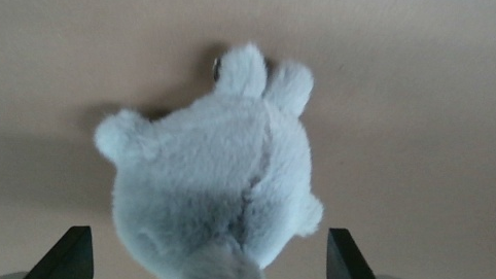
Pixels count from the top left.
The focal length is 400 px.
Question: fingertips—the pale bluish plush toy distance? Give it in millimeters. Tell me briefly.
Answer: 24 mm, roughly.

